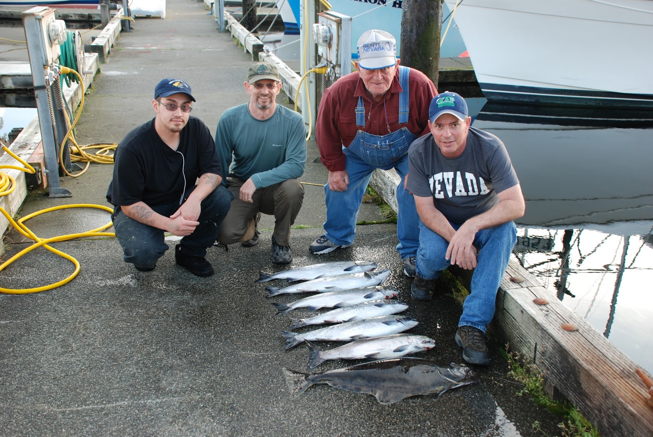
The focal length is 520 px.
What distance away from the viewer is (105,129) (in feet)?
24.7

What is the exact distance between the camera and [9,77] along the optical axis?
8.35 meters

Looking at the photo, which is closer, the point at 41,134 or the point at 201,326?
the point at 201,326

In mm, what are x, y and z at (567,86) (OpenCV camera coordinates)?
(5792, -3163, 12484)

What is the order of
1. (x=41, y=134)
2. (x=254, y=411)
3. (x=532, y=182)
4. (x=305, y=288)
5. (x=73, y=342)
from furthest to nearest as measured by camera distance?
(x=532, y=182), (x=41, y=134), (x=305, y=288), (x=73, y=342), (x=254, y=411)

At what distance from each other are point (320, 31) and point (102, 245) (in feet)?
11.5

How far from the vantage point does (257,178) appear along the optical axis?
3.98 meters

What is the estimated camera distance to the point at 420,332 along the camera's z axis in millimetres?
3303

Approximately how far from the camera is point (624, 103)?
41.4 ft

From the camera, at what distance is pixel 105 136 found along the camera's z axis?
7.23 m

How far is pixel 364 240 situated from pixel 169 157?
185cm

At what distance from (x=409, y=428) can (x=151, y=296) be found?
6.64ft

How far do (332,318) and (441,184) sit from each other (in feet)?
3.67

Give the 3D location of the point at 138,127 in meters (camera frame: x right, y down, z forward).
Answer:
(-1.32, -0.63, 3.65)

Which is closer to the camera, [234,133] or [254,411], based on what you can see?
[254,411]

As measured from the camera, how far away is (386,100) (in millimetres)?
3799

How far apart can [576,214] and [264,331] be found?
5246mm

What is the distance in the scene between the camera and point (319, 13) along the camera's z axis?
670 centimetres

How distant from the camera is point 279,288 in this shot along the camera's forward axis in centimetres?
373

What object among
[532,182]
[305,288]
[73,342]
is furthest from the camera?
[532,182]

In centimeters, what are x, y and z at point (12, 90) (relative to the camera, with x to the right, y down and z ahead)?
(-514, -209, 852)

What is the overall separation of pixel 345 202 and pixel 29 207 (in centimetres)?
311

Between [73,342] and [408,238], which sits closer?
[73,342]
